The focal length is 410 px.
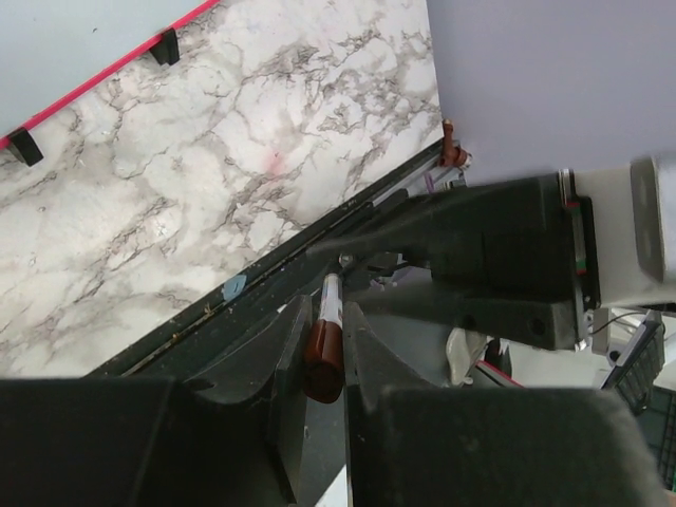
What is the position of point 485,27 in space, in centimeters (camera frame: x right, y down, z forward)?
(24.8, -39.5, 70.2)

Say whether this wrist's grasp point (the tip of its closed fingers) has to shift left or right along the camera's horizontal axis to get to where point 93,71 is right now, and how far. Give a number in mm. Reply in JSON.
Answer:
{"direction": "left", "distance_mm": 189}

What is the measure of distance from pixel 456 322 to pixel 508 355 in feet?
3.907

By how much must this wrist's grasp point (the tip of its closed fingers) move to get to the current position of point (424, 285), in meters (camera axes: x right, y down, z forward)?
(0.049, -0.005, 0.065)

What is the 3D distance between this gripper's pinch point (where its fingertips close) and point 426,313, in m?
0.075

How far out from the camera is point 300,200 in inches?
21.76

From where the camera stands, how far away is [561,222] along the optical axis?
170mm

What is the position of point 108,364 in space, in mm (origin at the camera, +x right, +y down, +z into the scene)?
(-224, 103, 395)

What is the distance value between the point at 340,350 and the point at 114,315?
349mm

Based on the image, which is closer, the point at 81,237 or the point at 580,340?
the point at 580,340

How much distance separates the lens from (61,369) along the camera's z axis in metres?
0.364

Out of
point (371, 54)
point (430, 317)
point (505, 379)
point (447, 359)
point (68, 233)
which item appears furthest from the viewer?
point (505, 379)

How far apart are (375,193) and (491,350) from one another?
0.686 metres

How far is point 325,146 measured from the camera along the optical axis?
57.3 centimetres

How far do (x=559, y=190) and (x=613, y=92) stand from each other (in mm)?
622

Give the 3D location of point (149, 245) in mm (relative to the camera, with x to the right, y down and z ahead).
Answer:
(-190, -13, 408)

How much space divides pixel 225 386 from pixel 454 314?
0.483 ft

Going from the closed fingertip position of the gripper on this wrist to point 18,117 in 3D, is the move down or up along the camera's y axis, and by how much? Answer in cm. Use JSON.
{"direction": "up", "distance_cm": 11.9}

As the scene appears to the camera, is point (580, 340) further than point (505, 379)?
No

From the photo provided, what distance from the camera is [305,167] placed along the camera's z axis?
55.1 centimetres

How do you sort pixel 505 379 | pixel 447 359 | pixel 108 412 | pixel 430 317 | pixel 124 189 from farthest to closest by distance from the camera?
1. pixel 505 379
2. pixel 447 359
3. pixel 124 189
4. pixel 430 317
5. pixel 108 412

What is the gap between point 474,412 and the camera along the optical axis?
0.033 m

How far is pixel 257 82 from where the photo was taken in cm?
47.5

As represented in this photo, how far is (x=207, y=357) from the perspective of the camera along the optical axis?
47.8cm

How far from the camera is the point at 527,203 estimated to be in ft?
0.558

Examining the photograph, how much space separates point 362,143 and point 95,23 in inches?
15.38
